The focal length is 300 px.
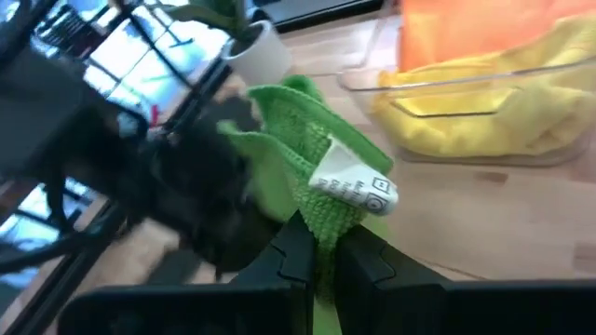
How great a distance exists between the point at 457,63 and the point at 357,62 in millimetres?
181

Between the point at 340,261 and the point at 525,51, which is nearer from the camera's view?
the point at 340,261

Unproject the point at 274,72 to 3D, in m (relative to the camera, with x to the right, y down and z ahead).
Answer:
(-0.037, -0.161, 0.506)

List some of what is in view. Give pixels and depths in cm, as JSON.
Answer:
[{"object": "white label", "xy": [354, 190], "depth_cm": 8.2}]

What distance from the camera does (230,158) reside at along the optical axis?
206 mm

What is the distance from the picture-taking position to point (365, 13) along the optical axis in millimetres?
502

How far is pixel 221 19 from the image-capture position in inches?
17.70

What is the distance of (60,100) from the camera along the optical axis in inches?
5.37

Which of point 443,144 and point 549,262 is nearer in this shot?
point 549,262

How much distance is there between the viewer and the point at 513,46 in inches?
10.21

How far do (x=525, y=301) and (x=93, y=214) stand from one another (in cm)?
69.9

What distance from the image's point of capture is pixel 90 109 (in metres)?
0.14

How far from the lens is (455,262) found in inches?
8.83

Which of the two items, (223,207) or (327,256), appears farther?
(223,207)

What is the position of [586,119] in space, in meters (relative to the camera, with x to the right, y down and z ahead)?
(0.205, -0.034, 0.212)

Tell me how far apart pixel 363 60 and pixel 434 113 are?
0.657 feet

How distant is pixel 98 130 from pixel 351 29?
1.453ft

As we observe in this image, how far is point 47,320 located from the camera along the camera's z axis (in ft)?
1.50
